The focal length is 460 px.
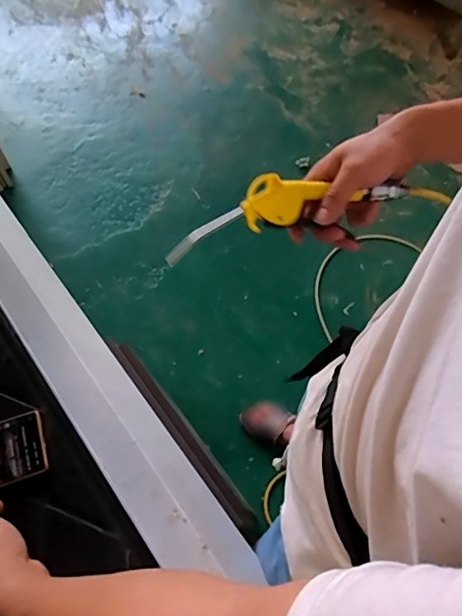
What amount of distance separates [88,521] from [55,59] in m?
2.435

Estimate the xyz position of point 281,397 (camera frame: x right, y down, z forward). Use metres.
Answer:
(0.159, 0.282, 1.466)

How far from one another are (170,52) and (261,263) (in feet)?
4.625

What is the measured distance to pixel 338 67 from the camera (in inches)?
90.03

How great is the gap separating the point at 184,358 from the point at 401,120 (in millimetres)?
1130

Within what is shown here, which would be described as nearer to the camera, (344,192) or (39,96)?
(344,192)

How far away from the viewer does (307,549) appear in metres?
0.461

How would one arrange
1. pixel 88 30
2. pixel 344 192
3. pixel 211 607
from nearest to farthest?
pixel 211 607 < pixel 344 192 < pixel 88 30

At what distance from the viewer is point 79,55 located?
2311mm

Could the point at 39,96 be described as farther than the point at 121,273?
Yes

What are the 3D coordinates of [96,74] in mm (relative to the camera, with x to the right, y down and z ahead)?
(-654, -1137, 2251)

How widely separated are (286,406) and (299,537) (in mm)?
993

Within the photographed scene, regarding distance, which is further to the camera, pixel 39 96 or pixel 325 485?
pixel 39 96

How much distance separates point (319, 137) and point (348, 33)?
775 millimetres

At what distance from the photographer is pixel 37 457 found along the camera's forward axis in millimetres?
535

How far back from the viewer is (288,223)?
1.606 feet

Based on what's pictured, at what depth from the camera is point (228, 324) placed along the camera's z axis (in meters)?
1.562

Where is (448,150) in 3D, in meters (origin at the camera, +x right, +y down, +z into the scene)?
(0.227, -0.165, 0.483)

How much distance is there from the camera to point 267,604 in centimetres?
23.2

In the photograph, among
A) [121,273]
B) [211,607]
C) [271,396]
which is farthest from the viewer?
[121,273]

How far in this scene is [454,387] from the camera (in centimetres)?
20.5

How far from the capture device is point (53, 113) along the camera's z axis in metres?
2.124

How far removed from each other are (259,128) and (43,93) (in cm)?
103.0
